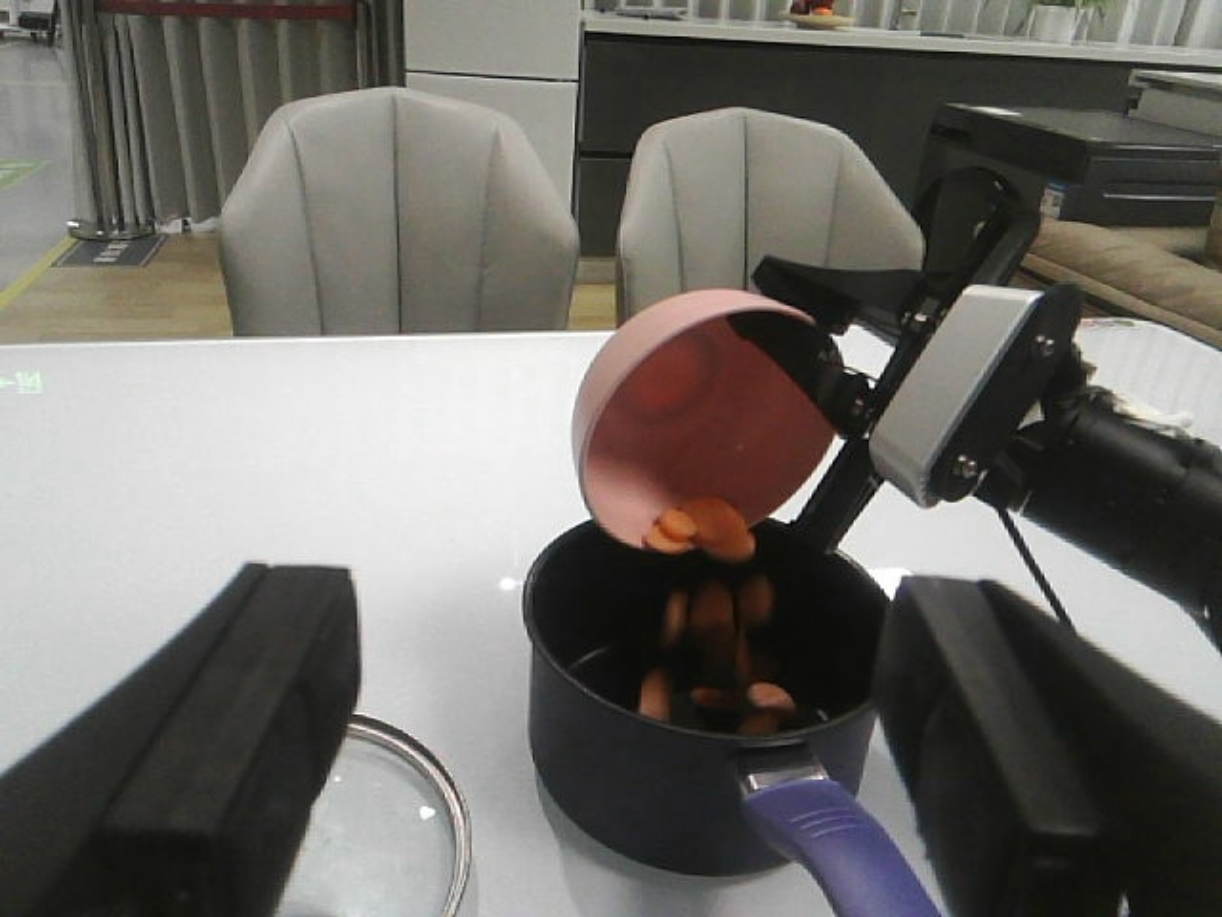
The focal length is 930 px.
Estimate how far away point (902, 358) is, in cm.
36.1
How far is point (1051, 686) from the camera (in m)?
0.084
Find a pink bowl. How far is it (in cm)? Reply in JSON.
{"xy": [699, 438], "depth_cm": 47.0}
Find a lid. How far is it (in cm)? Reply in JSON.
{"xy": [382, 843], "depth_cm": 40.6}
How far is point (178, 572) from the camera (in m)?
0.570
